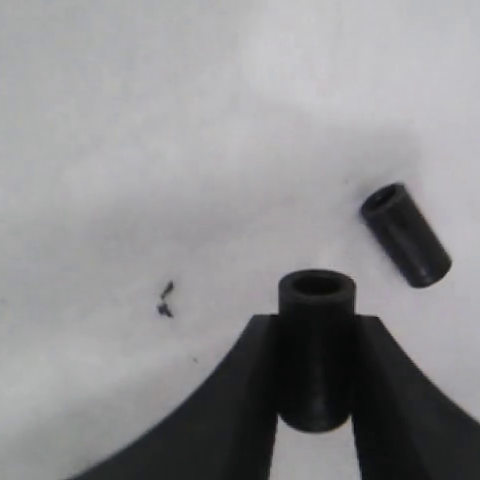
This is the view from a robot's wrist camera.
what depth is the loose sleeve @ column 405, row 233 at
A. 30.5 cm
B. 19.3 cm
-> B. 19.3 cm
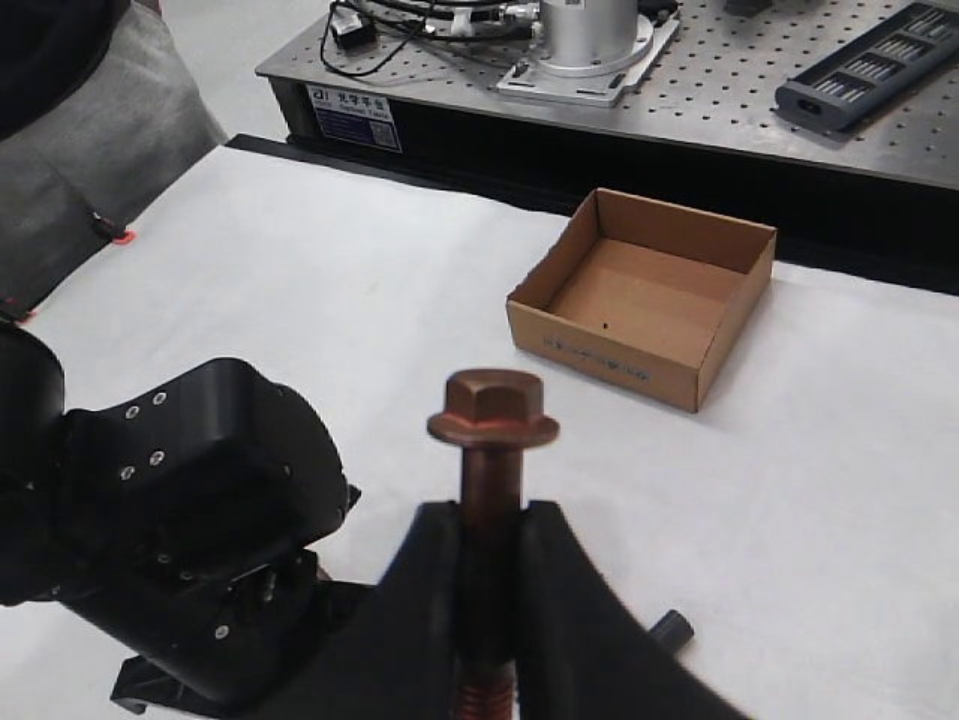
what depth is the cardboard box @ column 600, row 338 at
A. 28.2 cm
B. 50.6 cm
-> B. 50.6 cm
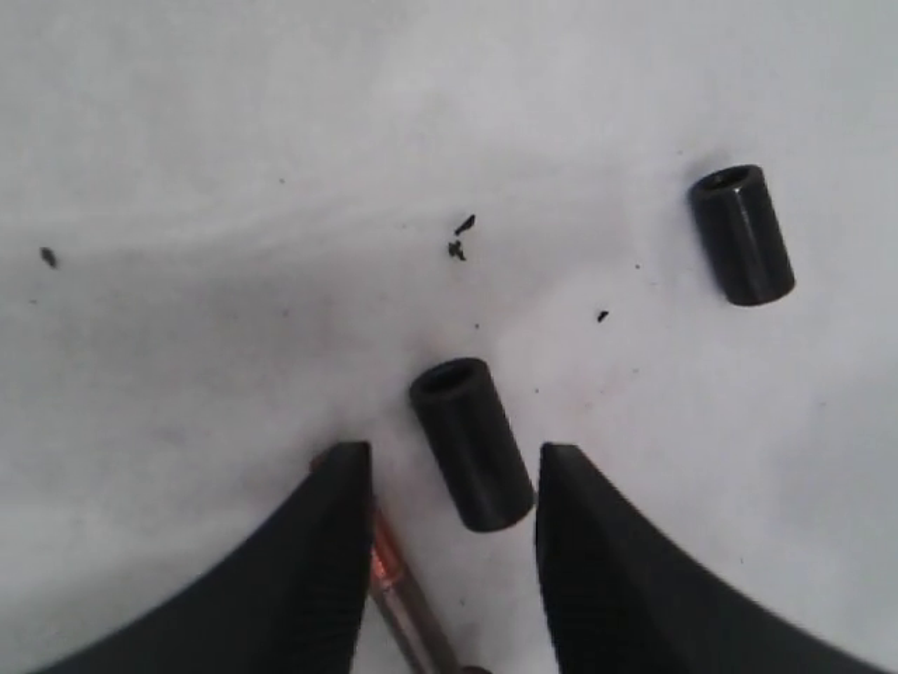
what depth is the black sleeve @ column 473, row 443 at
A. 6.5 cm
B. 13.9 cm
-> B. 13.9 cm
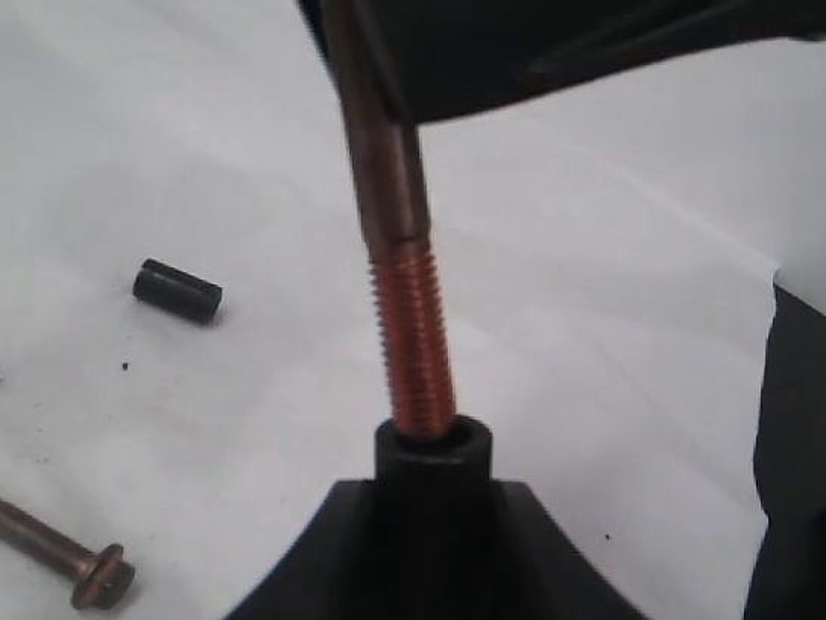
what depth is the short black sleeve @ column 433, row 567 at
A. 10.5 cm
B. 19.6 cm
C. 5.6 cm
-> A. 10.5 cm
